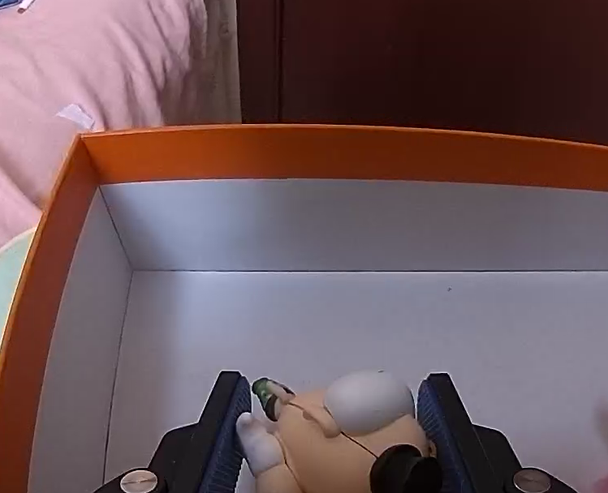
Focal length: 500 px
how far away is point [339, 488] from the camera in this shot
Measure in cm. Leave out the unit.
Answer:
8.5
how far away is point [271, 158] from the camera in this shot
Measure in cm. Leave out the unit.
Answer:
13.9
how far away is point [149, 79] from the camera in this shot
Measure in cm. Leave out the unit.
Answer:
44.4
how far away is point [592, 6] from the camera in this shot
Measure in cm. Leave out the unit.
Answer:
63.9
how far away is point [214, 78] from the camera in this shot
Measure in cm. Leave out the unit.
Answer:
71.7
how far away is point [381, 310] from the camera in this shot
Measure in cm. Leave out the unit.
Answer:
17.6
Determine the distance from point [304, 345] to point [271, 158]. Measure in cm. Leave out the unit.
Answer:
6.5
